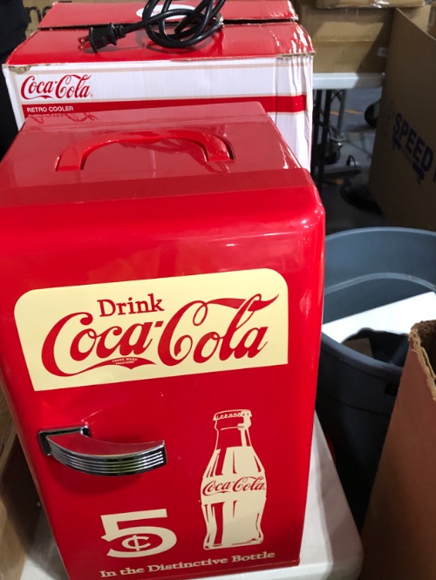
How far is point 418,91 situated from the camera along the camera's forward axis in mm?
1427

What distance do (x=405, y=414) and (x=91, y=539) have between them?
0.96ft

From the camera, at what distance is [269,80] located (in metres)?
0.63

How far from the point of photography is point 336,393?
735 millimetres

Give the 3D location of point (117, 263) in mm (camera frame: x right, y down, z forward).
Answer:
(-60, -16, 330)

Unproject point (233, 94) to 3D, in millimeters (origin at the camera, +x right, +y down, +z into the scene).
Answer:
(17, -223, 635)

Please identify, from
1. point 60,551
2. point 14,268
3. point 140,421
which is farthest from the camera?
point 60,551

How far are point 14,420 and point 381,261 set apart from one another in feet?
2.52

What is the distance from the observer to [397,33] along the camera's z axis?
1508 mm

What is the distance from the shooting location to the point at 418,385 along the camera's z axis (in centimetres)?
46

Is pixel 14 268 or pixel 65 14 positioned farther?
pixel 65 14

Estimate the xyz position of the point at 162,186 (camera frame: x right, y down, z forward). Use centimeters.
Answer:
(-4, -7, 37)

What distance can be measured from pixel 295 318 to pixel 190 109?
276 mm

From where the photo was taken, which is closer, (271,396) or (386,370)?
(271,396)

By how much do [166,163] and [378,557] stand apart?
0.48 meters

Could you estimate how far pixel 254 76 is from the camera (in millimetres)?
632

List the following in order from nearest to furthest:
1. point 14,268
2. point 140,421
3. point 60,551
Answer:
point 14,268 < point 140,421 < point 60,551

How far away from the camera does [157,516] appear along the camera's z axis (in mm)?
450

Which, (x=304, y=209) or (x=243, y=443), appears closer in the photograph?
(x=304, y=209)

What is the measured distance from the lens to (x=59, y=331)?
348 mm

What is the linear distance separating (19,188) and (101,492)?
0.78 ft

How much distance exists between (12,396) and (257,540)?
0.26 m

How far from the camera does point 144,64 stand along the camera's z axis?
0.63 metres
